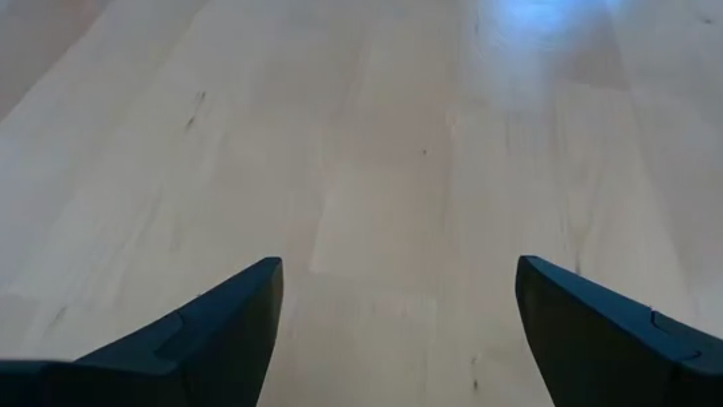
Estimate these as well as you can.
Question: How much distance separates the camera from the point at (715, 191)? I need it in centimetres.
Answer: Somewhere near 19.5 cm.

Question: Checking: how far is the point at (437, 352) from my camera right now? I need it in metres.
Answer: Looks like 0.143 m.

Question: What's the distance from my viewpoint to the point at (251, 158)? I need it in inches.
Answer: The depth is 7.1 in.

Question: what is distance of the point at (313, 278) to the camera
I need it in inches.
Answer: 6.0 in.

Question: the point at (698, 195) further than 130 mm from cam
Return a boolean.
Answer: True

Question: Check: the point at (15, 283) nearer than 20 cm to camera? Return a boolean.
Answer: True

